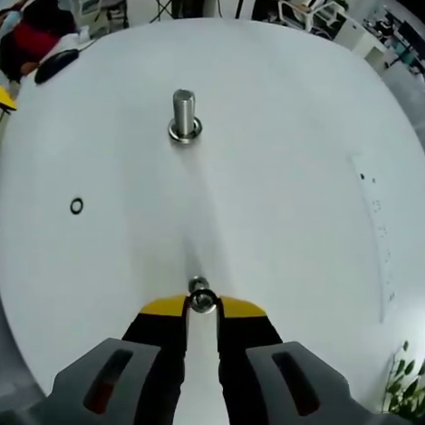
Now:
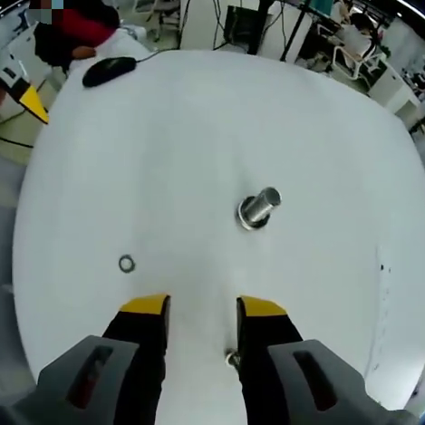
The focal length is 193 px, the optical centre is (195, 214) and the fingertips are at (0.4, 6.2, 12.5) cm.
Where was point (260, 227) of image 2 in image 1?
[194, 140]
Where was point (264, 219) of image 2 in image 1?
[196, 130]
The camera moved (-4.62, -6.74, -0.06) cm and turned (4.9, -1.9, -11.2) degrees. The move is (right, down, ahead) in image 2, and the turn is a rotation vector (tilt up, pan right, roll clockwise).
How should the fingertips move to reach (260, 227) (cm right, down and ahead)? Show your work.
In image 1: (194, 140)
Lens distortion: small
Without the rotation = (194, 140) rotated by (-4.9, 1.9, 11.2) degrees = (213, 160)
Shift in y = 160 - 227 = -67 px
Pixels from centre = 160 - 214 = -54 px
Depth = (focal length * move down - pixels from centre * move ahead) / shift = (193 * (-6.74) - (-54) * (-0.06)) / (-67) = (-1300.82 - 3.24) / (-67) = -1304.06 / (-67) = 19.5 cm
Right of the camera ~ 6.8 cm
Down from the camera ~ 1.4 cm
From the fingertips = (right, down, depth) - fingertips = (6.8, 1.4, 19.5) - (0.4, 6.2, 12.5) = (6.4, -4.8, 7.0) cm
Between the fingers? no
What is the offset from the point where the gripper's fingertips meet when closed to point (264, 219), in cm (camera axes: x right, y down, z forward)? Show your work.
In image 1: (196, 130)
Lens distortion: small
Without the rotation = (196, 130) rotated by (-4.9, 1.9, 11.2) degrees = (216, 151)
Shift in y = 151 - 219 = -68 px
Pixels from centre = 151 - 214 = -63 px
Depth = (focal length * move down - pixels from centre * move ahead) / shift = (193 * (-6.74) - (-63) * (-0.06)) / (-68) = (-1300.82 - 3.78) / (-68) = -1304.6 / (-68) = 19.2 cm
Right of the camera ~ 7.1 cm
Down from the camera ~ 0.6 cm
From the fingertips = (right, down, depth) - fingertips = (7.1, 0.6, 19.2) - (0.4, 6.2, 12.5) = (6.7, -5.6, 6.7) cm
Between the fingers? no
